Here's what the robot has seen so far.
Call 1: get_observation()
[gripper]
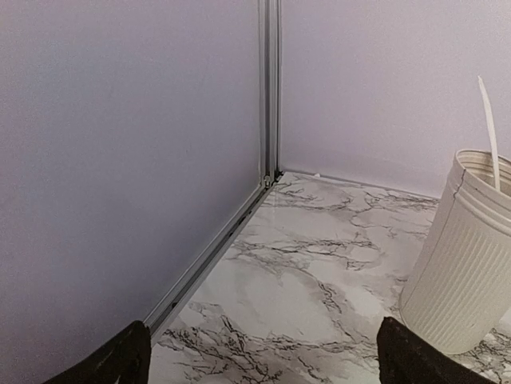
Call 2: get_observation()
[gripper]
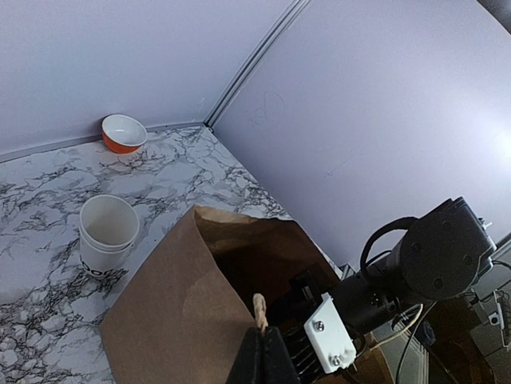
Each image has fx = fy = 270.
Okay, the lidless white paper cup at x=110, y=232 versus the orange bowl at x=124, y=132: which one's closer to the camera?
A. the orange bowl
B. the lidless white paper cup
B
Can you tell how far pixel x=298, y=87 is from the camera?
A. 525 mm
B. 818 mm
B
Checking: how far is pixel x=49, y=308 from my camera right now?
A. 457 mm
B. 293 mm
B
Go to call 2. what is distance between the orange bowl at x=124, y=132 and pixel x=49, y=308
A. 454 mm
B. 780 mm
A
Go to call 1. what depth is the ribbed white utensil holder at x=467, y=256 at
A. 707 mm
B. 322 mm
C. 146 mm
C
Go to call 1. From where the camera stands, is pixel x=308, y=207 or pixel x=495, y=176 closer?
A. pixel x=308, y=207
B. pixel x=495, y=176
B
